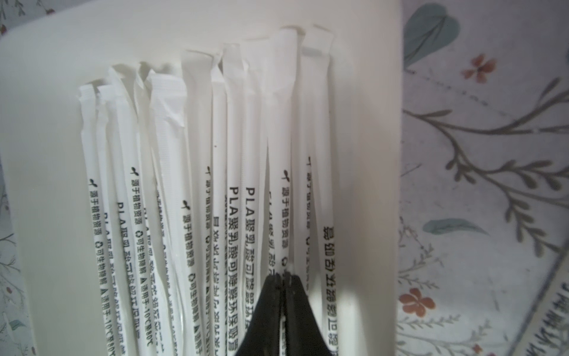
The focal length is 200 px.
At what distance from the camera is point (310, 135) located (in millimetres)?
98

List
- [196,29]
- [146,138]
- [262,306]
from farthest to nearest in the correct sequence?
1. [146,138]
2. [196,29]
3. [262,306]

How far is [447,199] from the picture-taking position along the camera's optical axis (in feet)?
0.298

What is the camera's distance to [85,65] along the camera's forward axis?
11.3 cm

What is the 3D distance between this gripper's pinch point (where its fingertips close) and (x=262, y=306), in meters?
0.023

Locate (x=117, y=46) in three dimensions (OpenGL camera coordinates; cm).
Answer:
(-8.6, 6.3, -10.5)

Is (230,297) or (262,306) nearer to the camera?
(262,306)

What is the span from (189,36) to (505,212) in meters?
0.162

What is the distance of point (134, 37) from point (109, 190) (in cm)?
8.4

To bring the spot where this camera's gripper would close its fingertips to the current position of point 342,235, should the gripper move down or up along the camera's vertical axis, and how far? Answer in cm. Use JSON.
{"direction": "up", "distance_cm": 2.2}

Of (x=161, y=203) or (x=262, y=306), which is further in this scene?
(x=161, y=203)

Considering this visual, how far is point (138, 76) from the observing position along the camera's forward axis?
0.110 meters

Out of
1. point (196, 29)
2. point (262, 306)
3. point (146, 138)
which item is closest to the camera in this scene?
point (262, 306)

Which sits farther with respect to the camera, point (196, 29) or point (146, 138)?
point (146, 138)

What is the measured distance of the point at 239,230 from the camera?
109 mm

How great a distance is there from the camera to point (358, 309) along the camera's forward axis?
0.340 feet

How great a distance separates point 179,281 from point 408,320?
12.5 centimetres

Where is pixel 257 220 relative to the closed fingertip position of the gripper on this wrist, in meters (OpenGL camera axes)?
(-0.013, 0.028, -0.011)

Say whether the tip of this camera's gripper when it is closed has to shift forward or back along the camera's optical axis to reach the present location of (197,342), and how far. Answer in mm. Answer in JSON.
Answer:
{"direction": "forward", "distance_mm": 22}

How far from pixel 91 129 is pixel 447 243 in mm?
204

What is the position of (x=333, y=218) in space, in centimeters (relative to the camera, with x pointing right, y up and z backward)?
(2.6, -2.0, -10.1)

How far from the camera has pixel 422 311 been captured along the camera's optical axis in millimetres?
98

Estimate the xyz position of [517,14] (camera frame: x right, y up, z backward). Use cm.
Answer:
(9.3, 5.9, -7.8)

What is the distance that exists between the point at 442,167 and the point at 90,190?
0.649 feet

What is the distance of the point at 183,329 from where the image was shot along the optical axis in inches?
4.71

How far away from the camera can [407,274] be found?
9.8cm

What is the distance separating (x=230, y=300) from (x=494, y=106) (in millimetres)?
154
